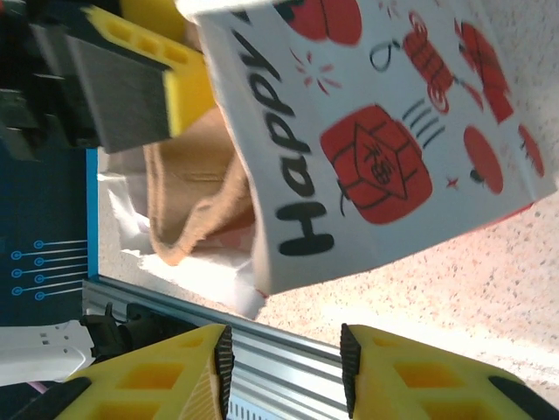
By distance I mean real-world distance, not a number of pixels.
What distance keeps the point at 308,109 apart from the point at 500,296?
27.3cm

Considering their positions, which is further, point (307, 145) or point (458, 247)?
point (458, 247)

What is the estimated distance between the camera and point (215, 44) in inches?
3.45

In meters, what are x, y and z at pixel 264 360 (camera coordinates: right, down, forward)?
(-0.022, 0.192, 0.448)

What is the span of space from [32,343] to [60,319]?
41.5 centimetres

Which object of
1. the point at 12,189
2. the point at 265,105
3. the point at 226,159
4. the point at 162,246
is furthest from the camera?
the point at 12,189

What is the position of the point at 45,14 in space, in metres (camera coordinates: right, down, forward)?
(-0.085, -0.072, 0.123)

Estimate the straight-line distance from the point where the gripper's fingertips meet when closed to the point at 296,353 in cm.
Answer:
35.1

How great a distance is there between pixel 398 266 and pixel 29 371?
43.8 cm

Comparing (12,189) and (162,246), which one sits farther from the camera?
(12,189)

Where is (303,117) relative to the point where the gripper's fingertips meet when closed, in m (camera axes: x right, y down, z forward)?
(0.005, -0.062, 0.006)

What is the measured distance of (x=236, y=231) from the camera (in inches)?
4.88

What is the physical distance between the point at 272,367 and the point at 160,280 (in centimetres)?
26.6

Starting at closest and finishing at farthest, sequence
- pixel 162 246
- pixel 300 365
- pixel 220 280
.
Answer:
pixel 220 280 < pixel 162 246 < pixel 300 365

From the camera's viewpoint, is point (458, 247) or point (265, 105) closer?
point (265, 105)

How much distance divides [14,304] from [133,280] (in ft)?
0.874

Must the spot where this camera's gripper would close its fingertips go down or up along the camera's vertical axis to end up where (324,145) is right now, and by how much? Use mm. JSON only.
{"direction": "up", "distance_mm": 55}

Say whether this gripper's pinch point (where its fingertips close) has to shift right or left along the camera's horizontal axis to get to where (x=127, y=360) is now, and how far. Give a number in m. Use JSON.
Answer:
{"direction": "left", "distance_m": 0.033}

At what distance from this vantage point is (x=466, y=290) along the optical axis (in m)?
0.299

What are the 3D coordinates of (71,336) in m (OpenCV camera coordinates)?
(-0.276, 0.162, 0.446)

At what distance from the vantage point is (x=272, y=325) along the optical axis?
0.438 metres

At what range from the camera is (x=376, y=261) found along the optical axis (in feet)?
0.340

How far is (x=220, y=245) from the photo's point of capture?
5.09 inches

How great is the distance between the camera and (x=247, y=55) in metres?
0.093

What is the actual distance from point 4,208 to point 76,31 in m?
0.727

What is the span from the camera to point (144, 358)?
7.1 centimetres

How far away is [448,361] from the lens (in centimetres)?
6.8
